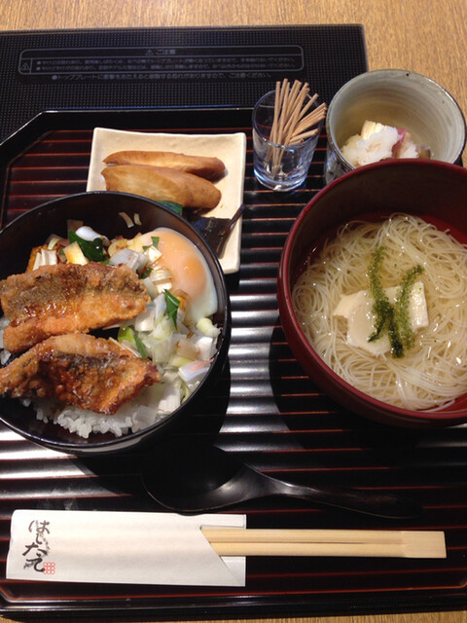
The estimated width of the white chopstick wrapper is 3.6 cm.
In real life, the white chopstick wrapper is about 12.1 cm long.
Measured from the camera, the white chopstick wrapper is 32.3 cm away.
